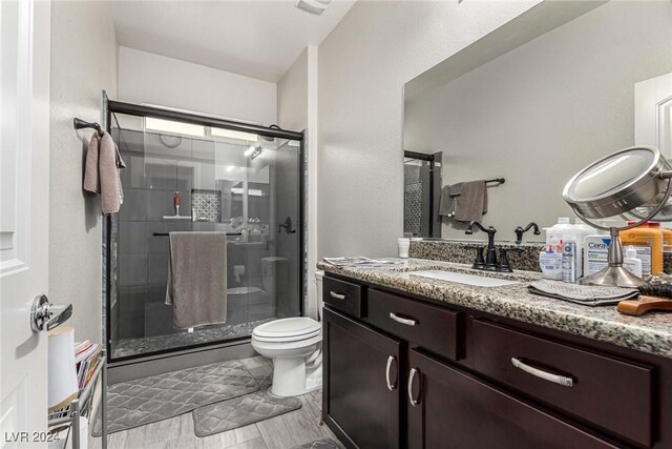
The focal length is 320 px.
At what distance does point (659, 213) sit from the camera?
0.90 m

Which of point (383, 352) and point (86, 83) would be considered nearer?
point (383, 352)

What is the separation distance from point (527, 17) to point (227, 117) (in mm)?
2767

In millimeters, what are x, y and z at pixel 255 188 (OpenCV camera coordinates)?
(-748, -332, 2947)

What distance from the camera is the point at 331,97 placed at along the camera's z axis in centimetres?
256

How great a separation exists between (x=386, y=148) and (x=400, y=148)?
0.41ft

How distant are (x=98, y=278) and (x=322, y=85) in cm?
218

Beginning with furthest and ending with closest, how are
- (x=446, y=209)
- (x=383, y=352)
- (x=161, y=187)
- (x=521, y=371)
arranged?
(x=161, y=187), (x=446, y=209), (x=383, y=352), (x=521, y=371)

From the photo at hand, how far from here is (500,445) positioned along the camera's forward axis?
2.43ft

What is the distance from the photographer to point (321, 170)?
2.72 meters

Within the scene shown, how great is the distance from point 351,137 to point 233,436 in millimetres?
1926

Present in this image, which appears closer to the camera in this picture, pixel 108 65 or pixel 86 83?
pixel 86 83

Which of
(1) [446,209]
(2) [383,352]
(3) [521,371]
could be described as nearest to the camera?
(3) [521,371]

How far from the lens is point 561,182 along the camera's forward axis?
114cm

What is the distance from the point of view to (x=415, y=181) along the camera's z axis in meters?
1.77

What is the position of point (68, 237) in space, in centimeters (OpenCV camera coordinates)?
(-117, 6, 138)

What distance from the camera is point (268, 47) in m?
2.80

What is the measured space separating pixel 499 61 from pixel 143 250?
2.75m

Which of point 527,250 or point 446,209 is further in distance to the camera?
point 446,209

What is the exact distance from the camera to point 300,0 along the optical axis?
2113mm

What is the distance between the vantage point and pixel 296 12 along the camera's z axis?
2.33 meters

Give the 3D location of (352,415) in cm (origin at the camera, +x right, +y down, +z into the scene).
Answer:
(7, 79, 131)

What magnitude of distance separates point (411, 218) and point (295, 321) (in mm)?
1059
